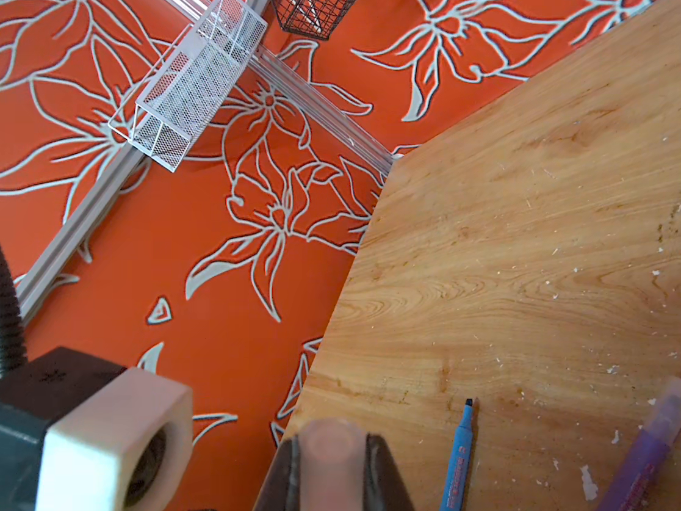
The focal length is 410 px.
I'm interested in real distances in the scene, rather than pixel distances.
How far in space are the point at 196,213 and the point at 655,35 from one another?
664 millimetres

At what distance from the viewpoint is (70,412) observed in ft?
0.331

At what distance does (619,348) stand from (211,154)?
0.656m

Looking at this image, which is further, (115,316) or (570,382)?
(115,316)

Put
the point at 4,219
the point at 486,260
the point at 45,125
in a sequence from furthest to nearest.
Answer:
the point at 45,125 → the point at 4,219 → the point at 486,260

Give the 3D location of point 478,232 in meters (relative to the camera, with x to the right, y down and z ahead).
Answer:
(0.171, -0.028, 0.512)

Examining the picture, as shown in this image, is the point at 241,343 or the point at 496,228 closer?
the point at 496,228

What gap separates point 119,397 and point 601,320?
1.116 feet

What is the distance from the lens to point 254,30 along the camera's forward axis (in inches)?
26.87

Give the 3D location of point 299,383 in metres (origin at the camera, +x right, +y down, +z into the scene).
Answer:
(-0.074, 0.210, 0.750)

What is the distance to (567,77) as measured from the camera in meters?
0.515

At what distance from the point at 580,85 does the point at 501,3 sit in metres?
0.160

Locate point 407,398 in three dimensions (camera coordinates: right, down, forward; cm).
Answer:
(7.4, 14.7, 47.2)

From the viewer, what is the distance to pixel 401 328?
0.548 metres

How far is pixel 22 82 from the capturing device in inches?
23.78

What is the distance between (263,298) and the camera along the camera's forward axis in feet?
2.433

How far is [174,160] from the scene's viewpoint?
0.653 metres

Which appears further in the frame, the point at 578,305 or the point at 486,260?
the point at 486,260

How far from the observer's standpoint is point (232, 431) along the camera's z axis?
68.2 cm

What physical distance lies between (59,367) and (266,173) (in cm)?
69.2

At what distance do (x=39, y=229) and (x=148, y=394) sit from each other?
0.620 metres

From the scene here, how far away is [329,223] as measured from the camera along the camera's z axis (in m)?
0.833

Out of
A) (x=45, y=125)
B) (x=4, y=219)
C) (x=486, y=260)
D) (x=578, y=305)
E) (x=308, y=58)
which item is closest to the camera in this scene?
(x=578, y=305)
